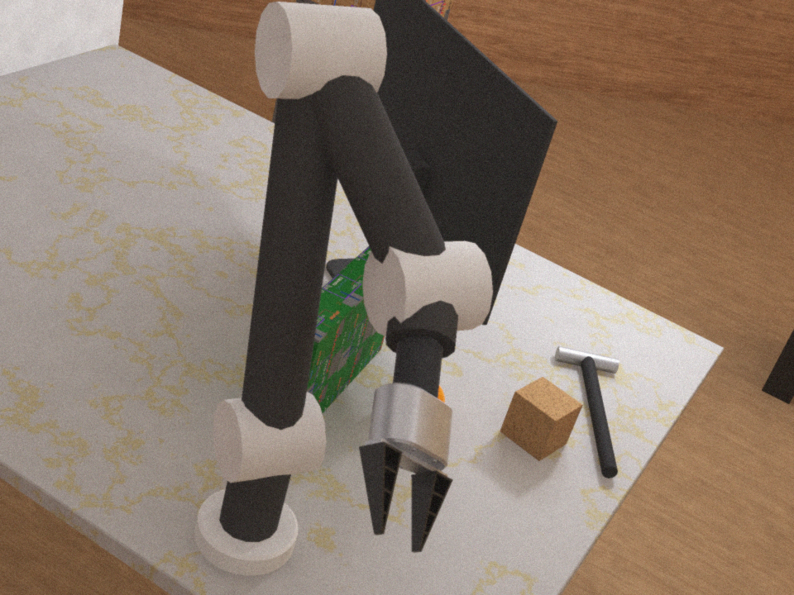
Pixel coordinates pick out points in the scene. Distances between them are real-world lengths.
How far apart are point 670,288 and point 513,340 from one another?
2.01m

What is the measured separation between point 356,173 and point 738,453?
2316 mm

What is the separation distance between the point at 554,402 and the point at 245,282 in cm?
58.5

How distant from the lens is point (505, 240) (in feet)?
5.64

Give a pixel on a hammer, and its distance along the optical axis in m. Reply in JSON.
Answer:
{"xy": [595, 400], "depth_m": 1.911}

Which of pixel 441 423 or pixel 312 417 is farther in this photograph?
pixel 312 417

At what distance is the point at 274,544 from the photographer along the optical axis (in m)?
1.45

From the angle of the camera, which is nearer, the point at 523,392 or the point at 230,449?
the point at 230,449

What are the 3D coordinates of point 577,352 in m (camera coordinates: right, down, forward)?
(0.318, 0.097, 2.016)

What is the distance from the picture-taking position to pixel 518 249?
2334 mm

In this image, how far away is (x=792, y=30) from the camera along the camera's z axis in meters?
5.31

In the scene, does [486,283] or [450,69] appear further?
[450,69]

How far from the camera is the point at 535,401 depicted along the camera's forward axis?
1.76m

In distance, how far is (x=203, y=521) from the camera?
57.41 inches

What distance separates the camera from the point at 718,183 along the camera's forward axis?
4786 millimetres

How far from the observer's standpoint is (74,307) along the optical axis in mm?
1820

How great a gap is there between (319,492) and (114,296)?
51.9 cm

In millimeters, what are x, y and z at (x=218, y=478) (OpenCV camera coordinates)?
(-245, 250, 1578)
